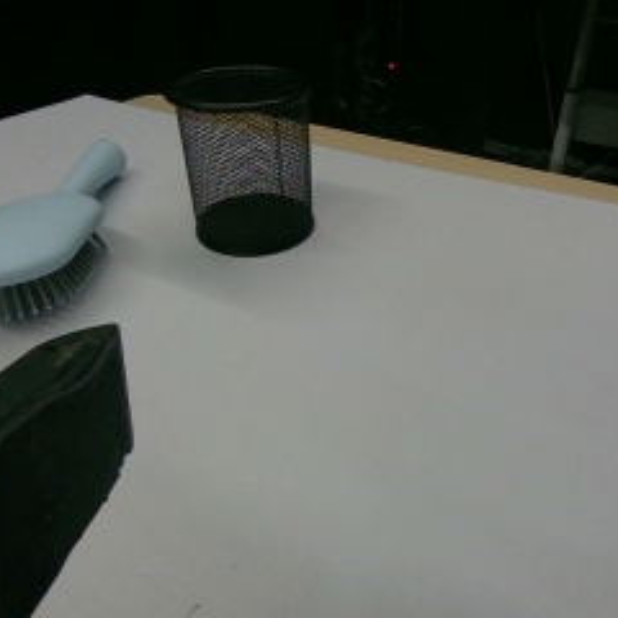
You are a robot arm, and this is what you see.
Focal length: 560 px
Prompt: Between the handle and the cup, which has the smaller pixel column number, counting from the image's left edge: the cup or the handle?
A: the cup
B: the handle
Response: B: the handle

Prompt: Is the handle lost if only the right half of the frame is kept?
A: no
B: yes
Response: B: yes

